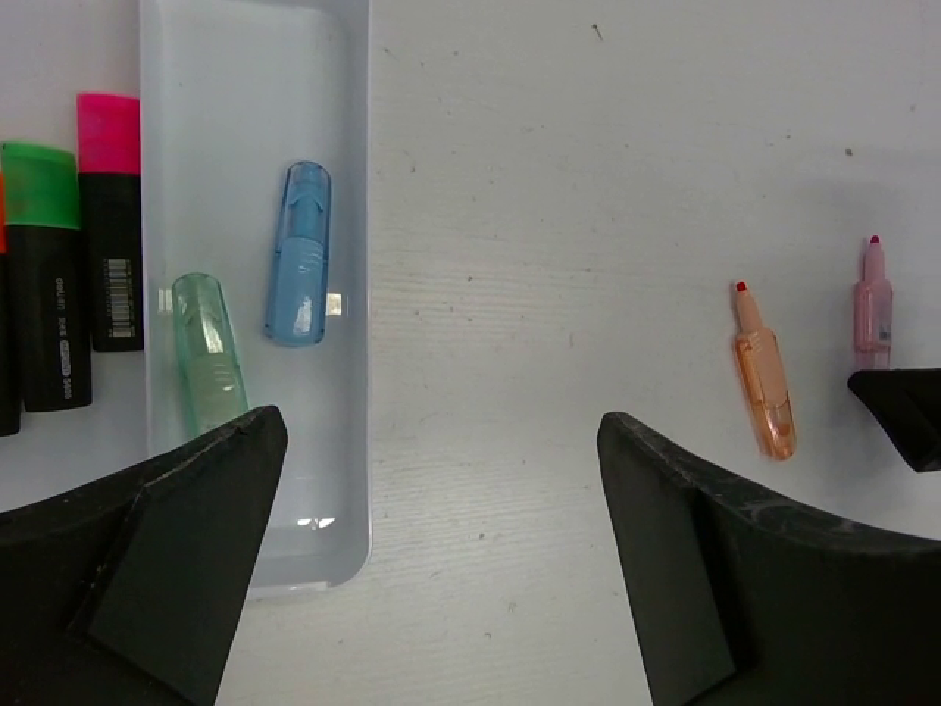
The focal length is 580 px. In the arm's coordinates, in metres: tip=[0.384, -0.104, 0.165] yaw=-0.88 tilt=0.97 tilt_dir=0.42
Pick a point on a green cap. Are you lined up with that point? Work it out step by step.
Green cap: pixel (40, 175)
Spot straight below the gripper: (347, 403)
Offset right in the picture: about -0.124 m
Offset up in the picture: about 0.091 m
Picture right, in the arm's axes = (cos(yaw), sin(yaw)) = (cos(-0.88), sin(-0.88)) = (0.637, -0.771)
Picture up, in the arm's axes = (-sin(yaw), cos(yaw)) = (0.771, 0.637)
Move = offset right * picture right + offset up * picture up = -0.124 * (0.637, -0.771) + 0.091 * (0.771, 0.637) = (-0.009, 0.154) m
New position = tip + move = (0.384, -0.104) + (-0.009, 0.154) = (0.375, 0.050) m
Length of the move = sqrt((-0.009)^2 + 0.154^2) = 0.154 m
Lined up (within 0.02 m)? 0.154 >= 0.02, so no
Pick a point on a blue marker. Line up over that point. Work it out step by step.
Blue marker: pixel (296, 319)
Spot straight below the gripper: (347, 403)
Offset right in the picture: about -0.026 m
Offset up in the picture: about 0.039 m
Picture right, in the arm's axes = (cos(yaw), sin(yaw)) = (cos(-0.88), sin(-0.88)) = (0.637, -0.771)
Picture up, in the arm's axes = (-sin(yaw), cos(yaw)) = (0.771, 0.637)
Move = offset right * picture right + offset up * picture up = -0.026 * (0.637, -0.771) + 0.039 * (0.771, 0.637) = (0.014, 0.045) m
New position = tip + move = (0.384, -0.104) + (0.014, 0.045) = (0.398, -0.059) m
Length of the move = sqrt(0.014^2 + 0.045^2) = 0.047 m
Lined up before moving (within 0.02 m)? 0.047 >= 0.02, so no
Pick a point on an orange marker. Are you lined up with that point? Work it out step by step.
Orange marker: pixel (756, 344)
Spot straight below the gripper: (347, 403)
Offset right in the picture: about 0.248 m
Offset up in the picture: about 0.032 m
Picture right, in the arm's axes = (cos(yaw), sin(yaw)) = (cos(-0.88), sin(-0.88)) = (0.637, -0.771)
Picture up, in the arm's axes = (-sin(yaw), cos(yaw)) = (0.771, 0.637)
Move = offset right * picture right + offset up * picture up = 0.248 * (0.637, -0.771) + 0.032 * (0.771, 0.637) = (0.183, -0.171) m
New position = tip + move = (0.384, -0.104) + (0.183, -0.171) = (0.567, -0.275) m
Length of the move = sqrt(0.183^2 + (-0.171)^2) = 0.250 m
Lined up (within 0.02 m)? 0.250 >= 0.02, so no
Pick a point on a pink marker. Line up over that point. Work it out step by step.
Pink marker: pixel (874, 290)
Spot straight below the gripper: (347, 403)
Offset right in the picture: about 0.353 m
Offset up in the picture: about 0.072 m
Picture right, in the arm's axes = (cos(yaw), sin(yaw)) = (cos(-0.88), sin(-0.88)) = (0.637, -0.771)
Picture up, in the arm's axes = (-sin(yaw), cos(yaw)) = (0.771, 0.637)
Move = offset right * picture right + offset up * picture up = 0.353 * (0.637, -0.771) + 0.072 * (0.771, 0.637) = (0.280, -0.226) m
New position = tip + move = (0.384, -0.104) + (0.280, -0.226) = (0.664, -0.330) m
Length of the move = sqrt(0.280^2 + (-0.226)^2) = 0.360 m
Lined up before moving (within 0.02 m)? 0.360 >= 0.02, so no
